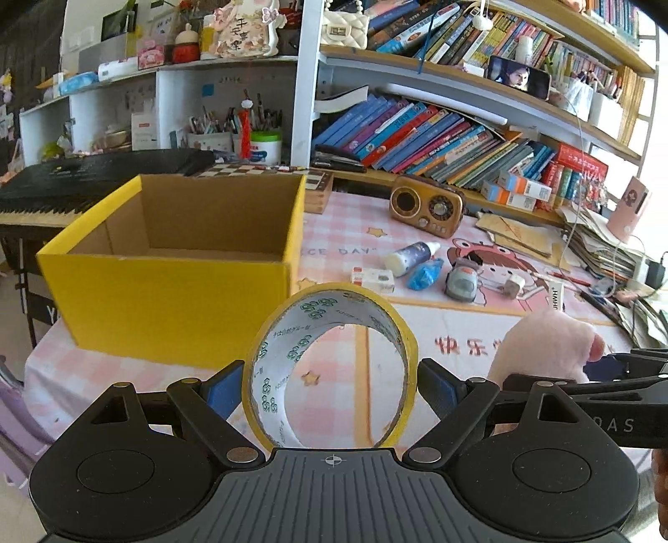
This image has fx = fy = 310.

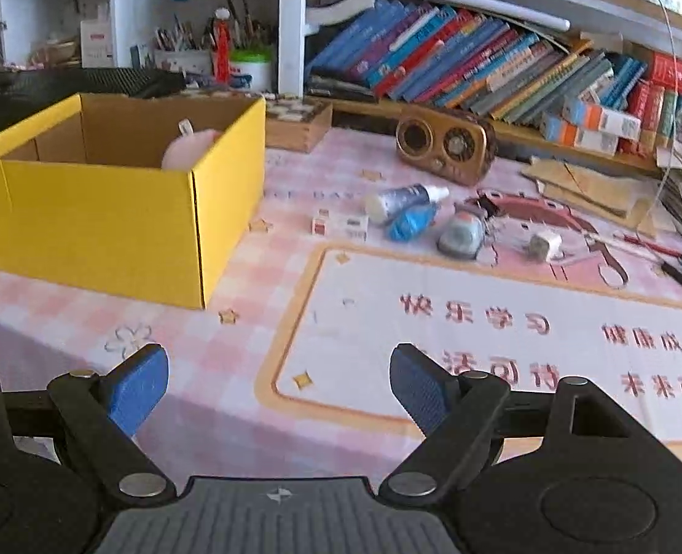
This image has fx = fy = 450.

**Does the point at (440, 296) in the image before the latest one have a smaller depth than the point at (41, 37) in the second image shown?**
yes

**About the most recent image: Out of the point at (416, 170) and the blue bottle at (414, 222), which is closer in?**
the blue bottle at (414, 222)

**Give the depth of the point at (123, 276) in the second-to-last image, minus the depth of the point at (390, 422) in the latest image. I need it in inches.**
-3.5in

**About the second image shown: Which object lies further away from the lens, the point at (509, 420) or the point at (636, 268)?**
the point at (636, 268)

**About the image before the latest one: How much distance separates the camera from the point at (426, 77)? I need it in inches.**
22.6in

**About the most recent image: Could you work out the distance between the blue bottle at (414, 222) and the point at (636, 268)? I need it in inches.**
11.4in

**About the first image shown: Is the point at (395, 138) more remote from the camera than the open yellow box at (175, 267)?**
yes

